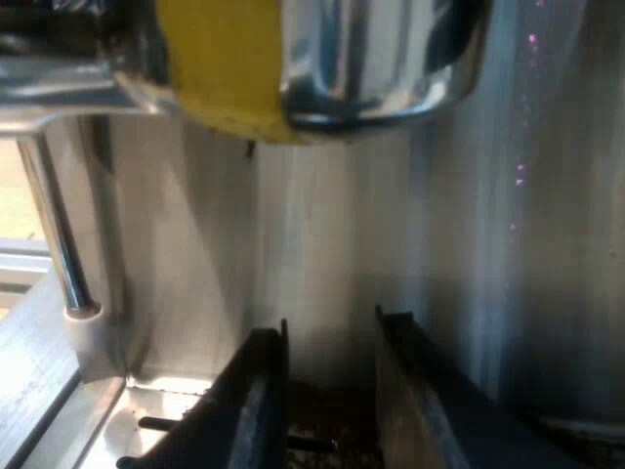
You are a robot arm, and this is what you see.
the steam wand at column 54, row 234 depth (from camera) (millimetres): 188
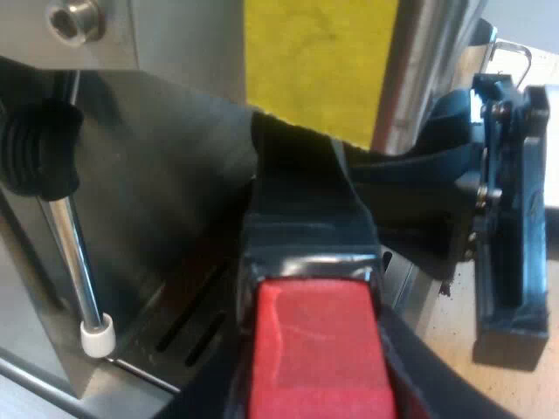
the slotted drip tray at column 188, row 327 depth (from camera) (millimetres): 268
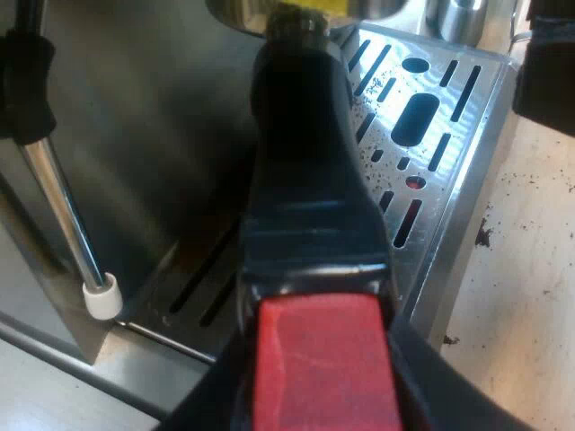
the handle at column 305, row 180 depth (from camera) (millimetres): 113
